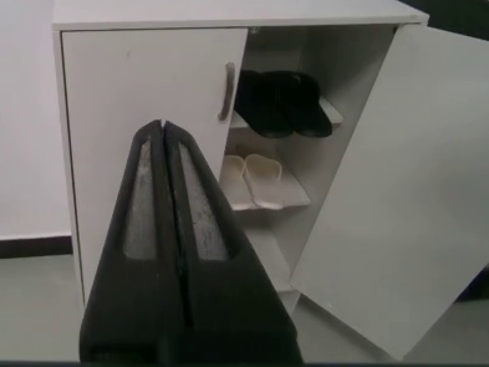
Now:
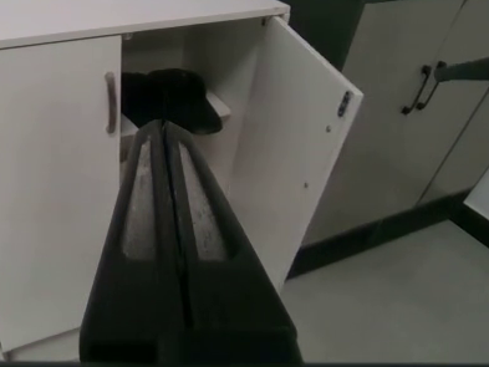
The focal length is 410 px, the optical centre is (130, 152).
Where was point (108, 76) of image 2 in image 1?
[229, 66]
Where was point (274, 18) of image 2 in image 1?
[409, 25]
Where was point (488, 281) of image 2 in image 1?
out of view
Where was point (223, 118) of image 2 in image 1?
[334, 125]
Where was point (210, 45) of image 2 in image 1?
[331, 51]
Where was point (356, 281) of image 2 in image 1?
[461, 330]
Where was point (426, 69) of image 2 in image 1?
out of view
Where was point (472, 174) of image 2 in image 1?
out of view
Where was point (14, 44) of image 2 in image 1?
[152, 26]
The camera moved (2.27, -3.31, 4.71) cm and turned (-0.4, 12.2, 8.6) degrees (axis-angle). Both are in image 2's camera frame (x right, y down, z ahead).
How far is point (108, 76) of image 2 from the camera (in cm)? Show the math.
In image 1: (229, 66)
Lens distortion: small
Corrected for the turn = (229, 66) rotated by (0.4, -12.2, -8.6) degrees = (127, 58)
Parallax in x = 127 - 108 = 19 px
Pixels from centre = 127 - 130 = -3 px
Depth = (focal length * move right - pixels from centre * move ahead) / parallax = (410 * 2.27 - (-3) * 4.71) / 19 = (930.7 - (-14.13)) / 19 = 944.83 / 19 = 49.7 cm
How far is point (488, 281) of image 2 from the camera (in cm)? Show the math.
In image 1: out of view, so can't triangulate
Depth by eye ~ 113.2 cm
